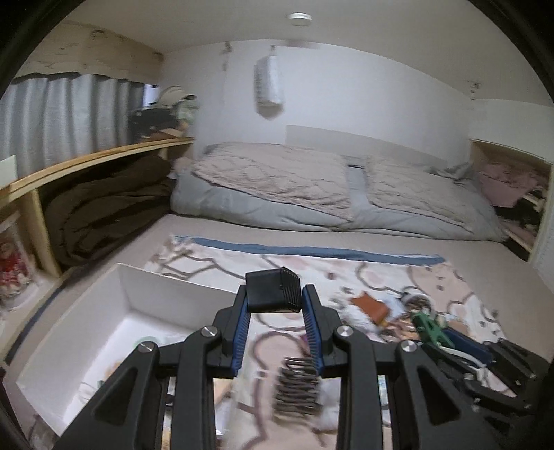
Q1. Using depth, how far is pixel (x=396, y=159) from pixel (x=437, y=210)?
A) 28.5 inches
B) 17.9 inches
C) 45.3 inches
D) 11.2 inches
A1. B

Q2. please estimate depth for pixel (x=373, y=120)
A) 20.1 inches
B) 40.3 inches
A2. B

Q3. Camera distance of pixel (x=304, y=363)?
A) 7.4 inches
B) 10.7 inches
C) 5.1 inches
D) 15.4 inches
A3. B

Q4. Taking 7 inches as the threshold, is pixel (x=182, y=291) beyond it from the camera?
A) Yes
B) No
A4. A

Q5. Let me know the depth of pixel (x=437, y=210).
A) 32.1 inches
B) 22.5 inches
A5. A

